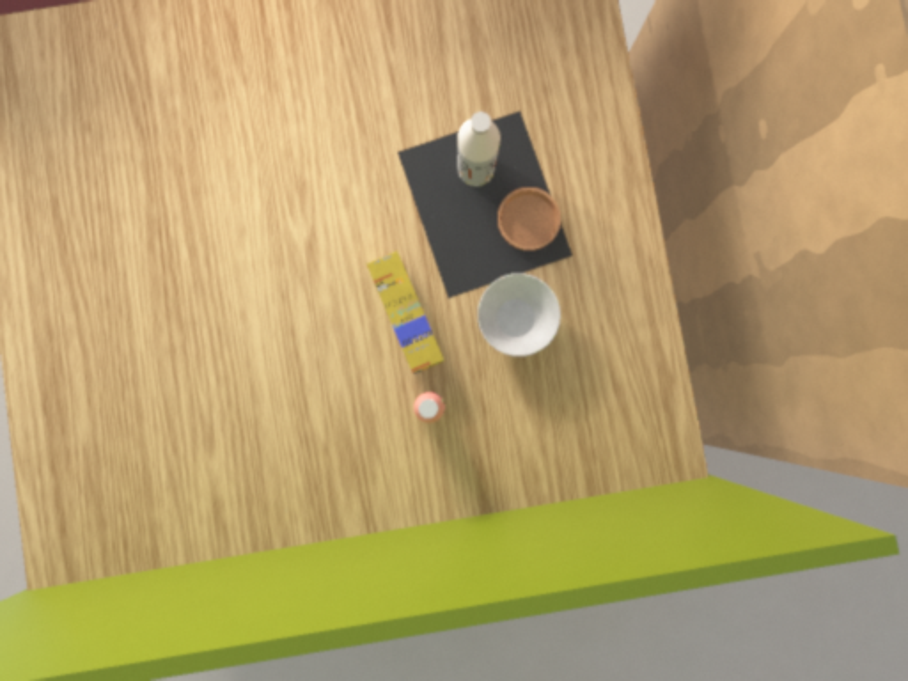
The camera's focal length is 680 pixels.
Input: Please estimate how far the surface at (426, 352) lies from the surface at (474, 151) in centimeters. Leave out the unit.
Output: 33.5
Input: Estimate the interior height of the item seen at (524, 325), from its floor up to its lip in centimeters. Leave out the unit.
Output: 5.6
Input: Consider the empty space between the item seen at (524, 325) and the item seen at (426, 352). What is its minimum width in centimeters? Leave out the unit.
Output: 7.6
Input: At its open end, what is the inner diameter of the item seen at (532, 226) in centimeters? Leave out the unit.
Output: 10.2
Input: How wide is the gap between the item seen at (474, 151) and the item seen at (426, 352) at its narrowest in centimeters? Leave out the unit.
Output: 18.0
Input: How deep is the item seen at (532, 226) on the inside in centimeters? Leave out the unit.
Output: 2.0
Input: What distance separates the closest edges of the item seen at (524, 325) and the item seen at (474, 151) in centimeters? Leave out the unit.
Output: 17.9
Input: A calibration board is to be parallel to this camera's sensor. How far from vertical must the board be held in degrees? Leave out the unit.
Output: 86
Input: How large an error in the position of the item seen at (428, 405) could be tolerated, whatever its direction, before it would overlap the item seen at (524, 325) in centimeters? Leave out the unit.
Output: 12.2
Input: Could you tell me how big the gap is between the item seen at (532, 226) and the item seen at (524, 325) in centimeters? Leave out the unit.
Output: 6.3
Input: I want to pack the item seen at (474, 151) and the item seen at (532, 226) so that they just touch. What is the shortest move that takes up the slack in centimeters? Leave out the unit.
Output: 4.7
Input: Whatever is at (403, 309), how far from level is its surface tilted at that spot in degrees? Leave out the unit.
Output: 0
